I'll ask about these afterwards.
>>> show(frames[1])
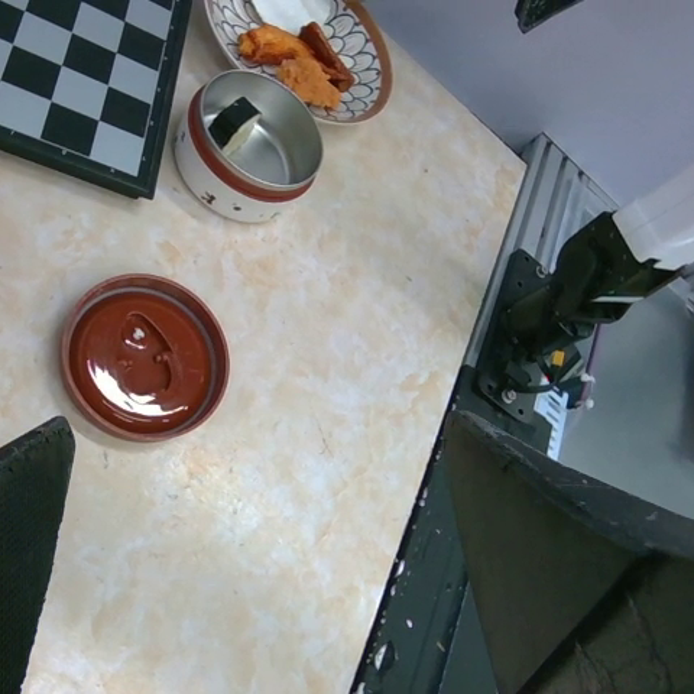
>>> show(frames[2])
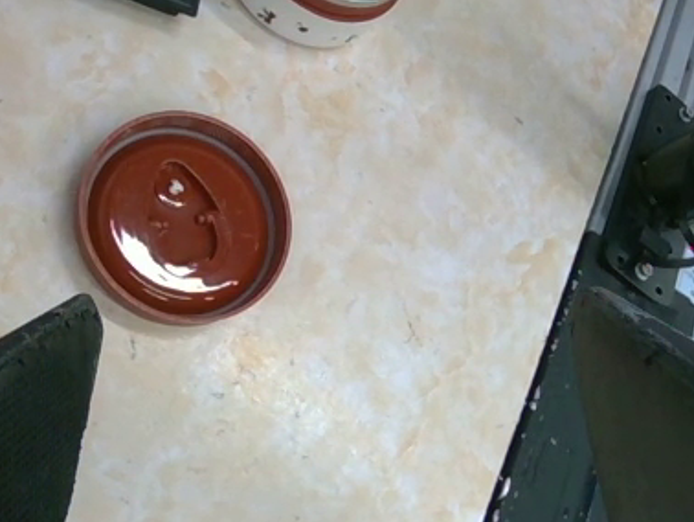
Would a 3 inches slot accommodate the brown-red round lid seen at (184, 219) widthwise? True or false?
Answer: false
